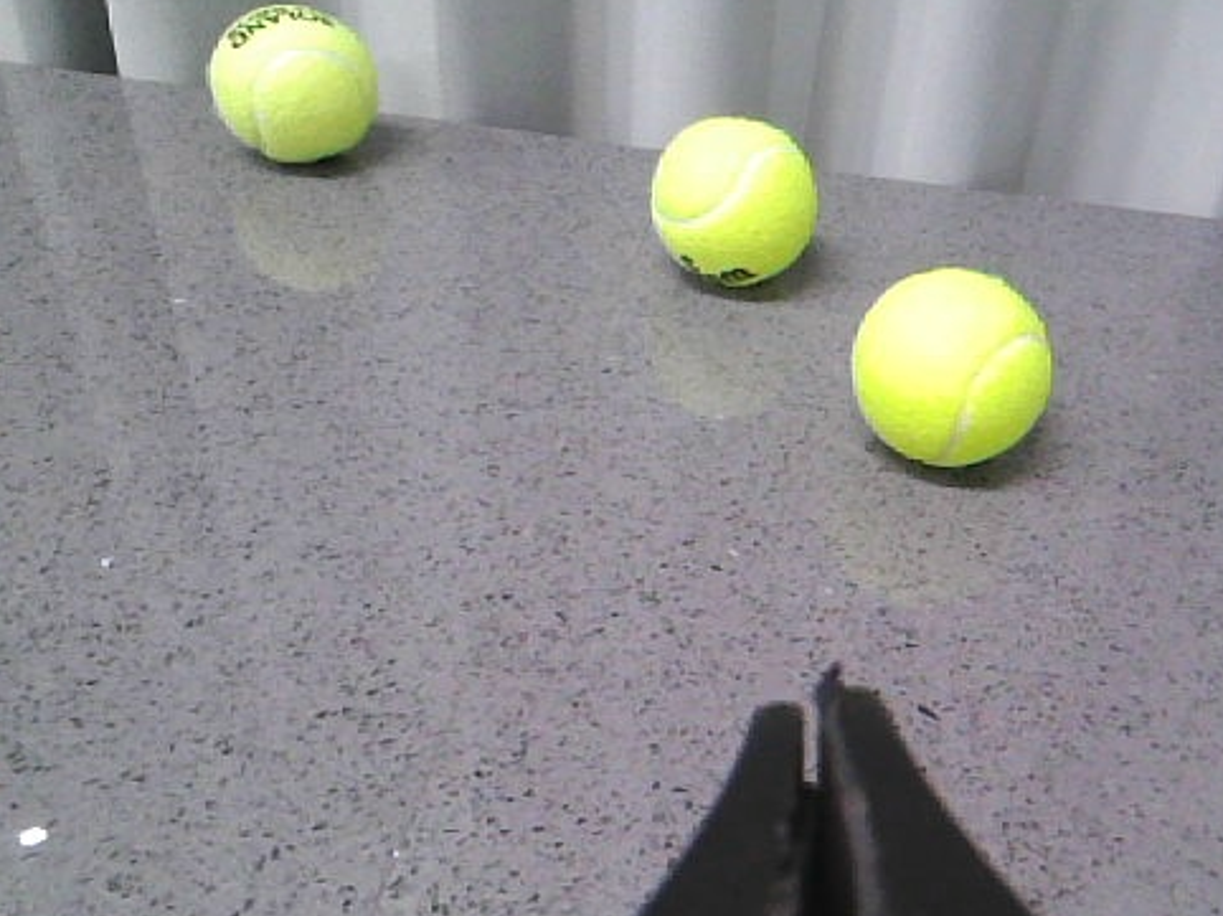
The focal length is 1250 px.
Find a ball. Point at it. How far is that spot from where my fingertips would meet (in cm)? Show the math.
Where the fingertips would meet: at (828, 790), depth ≈ 11.7 cm
Ball: at (287, 69), depth ≈ 52.1 cm
Forward = object depth - fingertip depth = 52.1 - 11.7 = 40.4 cm
Right of the fingertips ≈ -21.3 cm
Down from the fingertips ≈ -18.8 cm
Distance = √(forward² + right² + down²) = √(40.4² + (-21.3)² + (-18.8)²) = 49.4 cm
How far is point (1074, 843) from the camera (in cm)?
30.4
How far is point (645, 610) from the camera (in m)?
0.352
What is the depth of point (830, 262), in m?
0.545
